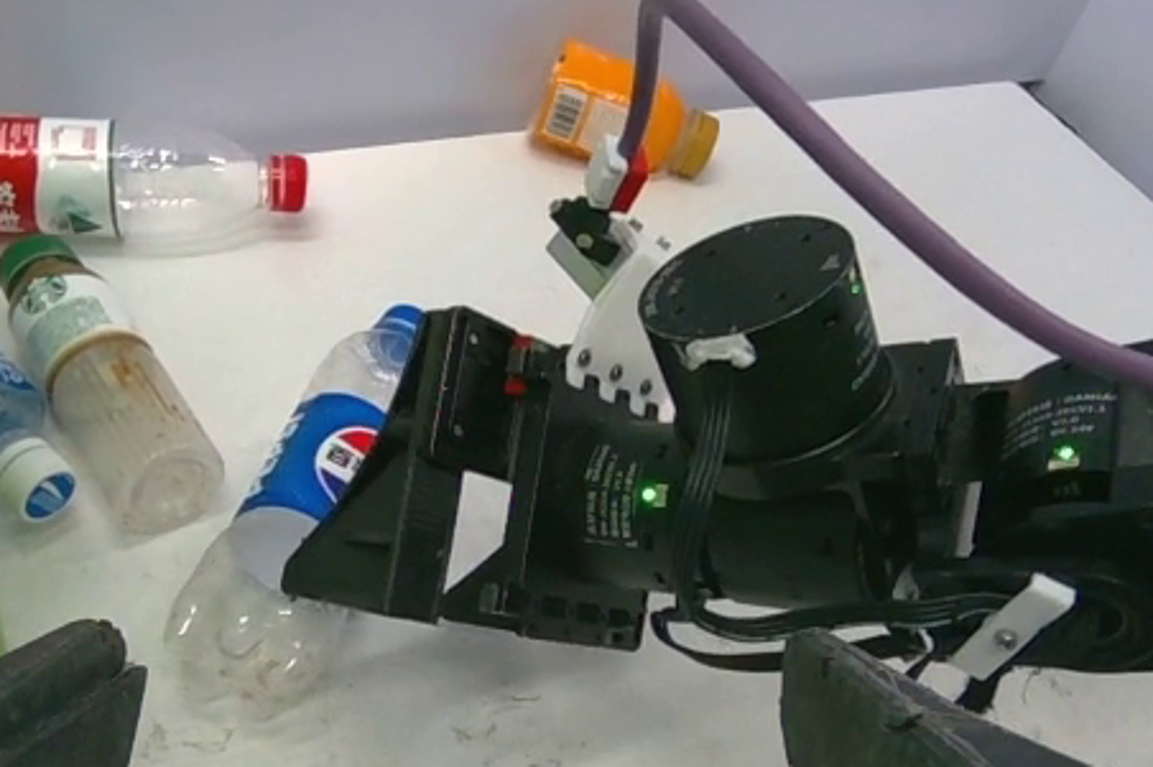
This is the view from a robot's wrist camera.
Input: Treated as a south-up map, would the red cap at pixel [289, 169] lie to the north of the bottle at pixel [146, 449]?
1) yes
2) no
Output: 2
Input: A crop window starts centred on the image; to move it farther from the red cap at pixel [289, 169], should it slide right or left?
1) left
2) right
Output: 2
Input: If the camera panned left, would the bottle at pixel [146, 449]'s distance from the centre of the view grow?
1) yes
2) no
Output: 2
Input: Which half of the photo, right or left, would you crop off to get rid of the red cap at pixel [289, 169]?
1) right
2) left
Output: 2
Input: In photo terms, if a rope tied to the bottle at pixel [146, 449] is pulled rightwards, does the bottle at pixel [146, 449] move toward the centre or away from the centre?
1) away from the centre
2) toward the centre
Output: 2
